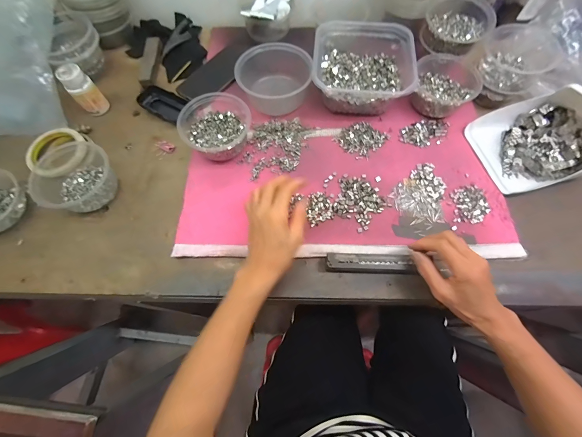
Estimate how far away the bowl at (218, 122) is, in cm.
47.3
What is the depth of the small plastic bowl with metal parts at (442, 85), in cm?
50.6
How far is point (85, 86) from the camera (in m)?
0.487
